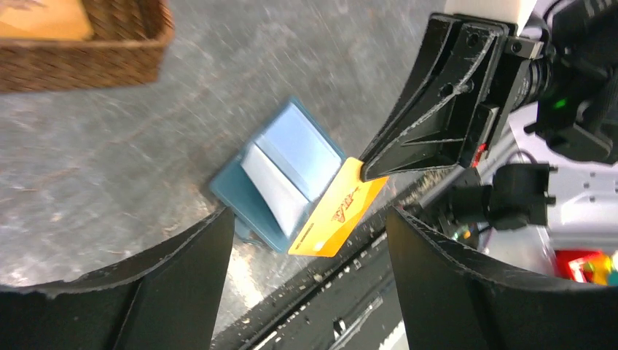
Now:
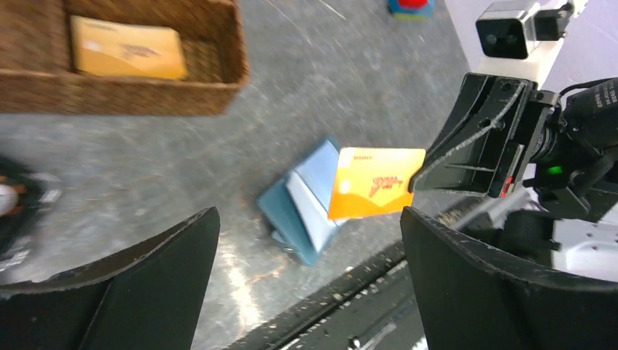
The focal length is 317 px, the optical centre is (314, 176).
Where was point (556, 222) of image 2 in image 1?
[550, 174]
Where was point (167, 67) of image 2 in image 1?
[63, 23]
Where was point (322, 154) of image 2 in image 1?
[286, 120]
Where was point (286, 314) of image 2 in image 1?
[260, 306]
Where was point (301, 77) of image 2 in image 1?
[252, 27]
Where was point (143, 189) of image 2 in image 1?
[58, 187]
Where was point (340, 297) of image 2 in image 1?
[320, 278]
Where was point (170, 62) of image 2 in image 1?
[64, 16]
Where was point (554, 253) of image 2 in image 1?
[548, 208]
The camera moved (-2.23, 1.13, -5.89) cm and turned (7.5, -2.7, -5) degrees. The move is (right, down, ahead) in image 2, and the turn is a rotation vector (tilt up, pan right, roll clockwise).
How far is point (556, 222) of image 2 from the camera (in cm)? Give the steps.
Same point in image 1: (550, 174)
Lens distortion: small
Corrected for the turn = (550, 174) rotated by (-7.5, 2.7, 5) degrees = (575, 239)
Disparity in x = 575 - 556 = 19 px
Pixels from centre = 575 - 314 = 261 px
Depth = (focal length * move right - pixels from centre * move ahead) / disparity = (317 * (-2.23) - 261 * (-5.89)) / 19 = (-706.91 - (-1537.29)) / 19 = 830.38 / 19 = 43.7 cm
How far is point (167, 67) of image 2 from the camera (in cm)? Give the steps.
Same point in image 1: (63, 23)
Lens distortion: small
Corrected for the turn = (63, 23) rotated by (-7.5, 2.7, 5) degrees = (110, 57)
Disparity in x = 110 - 167 = -57 px
Pixels from centre = 110 - 314 = -204 px
Depth = (focal length * move right - pixels from centre * move ahead) / disparity = (317 * (-2.23) - (-204) * (-5.89)) / (-57) = (-706.91 - 1201.56) / (-57) = -1908.47 / (-57) = 33.5 cm
